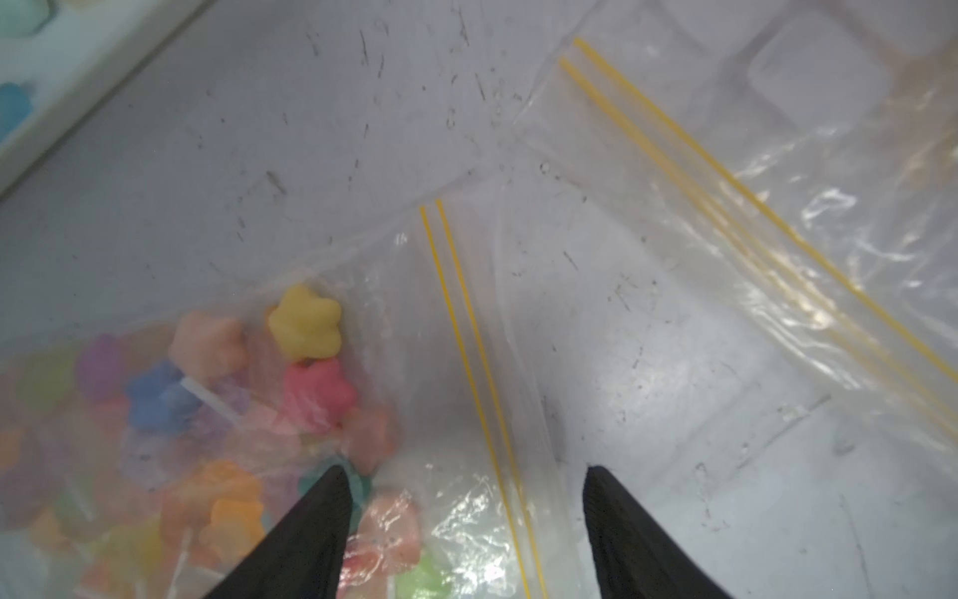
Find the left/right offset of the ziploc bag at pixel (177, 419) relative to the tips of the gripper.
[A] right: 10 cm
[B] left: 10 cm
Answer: [B] left: 10 cm
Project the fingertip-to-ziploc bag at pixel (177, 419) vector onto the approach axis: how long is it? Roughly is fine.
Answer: 2 cm
